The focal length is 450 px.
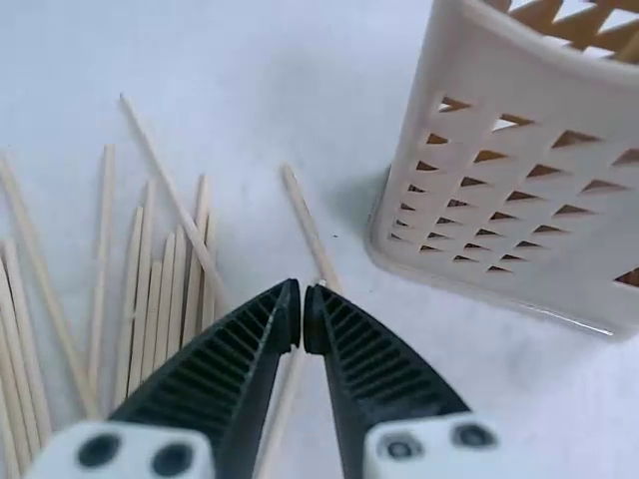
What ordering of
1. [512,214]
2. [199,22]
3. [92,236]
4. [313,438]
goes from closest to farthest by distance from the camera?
[512,214]
[313,438]
[92,236]
[199,22]

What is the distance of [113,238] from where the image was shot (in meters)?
0.245

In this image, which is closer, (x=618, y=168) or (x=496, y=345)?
(x=618, y=168)

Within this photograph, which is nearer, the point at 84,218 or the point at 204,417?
the point at 204,417

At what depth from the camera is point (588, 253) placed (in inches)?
6.69

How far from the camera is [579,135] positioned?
0.119 m

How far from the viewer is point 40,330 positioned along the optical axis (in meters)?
0.222

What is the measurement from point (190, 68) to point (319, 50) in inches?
3.48

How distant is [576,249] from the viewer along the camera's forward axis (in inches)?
6.68

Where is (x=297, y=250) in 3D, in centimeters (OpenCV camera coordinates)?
(-1.7, 0.6, 24.5)

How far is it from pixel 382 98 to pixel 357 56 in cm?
4.0

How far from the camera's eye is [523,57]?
101 mm

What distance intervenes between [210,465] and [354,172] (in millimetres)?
213

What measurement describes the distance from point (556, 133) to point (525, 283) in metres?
0.111

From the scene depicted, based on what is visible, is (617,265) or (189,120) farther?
(189,120)

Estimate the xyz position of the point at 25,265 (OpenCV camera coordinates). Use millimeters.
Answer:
(-159, 14, 236)

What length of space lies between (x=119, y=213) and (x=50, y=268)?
0.146 feet

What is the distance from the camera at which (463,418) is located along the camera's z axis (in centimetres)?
8.0

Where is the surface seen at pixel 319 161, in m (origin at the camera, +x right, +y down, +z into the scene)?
(-0.006, -0.047, 0.271)

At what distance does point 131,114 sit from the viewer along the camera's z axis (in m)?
0.282

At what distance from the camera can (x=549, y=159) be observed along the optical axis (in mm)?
129

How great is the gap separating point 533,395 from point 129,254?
0.216 meters

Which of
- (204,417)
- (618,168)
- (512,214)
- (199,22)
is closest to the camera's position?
(204,417)
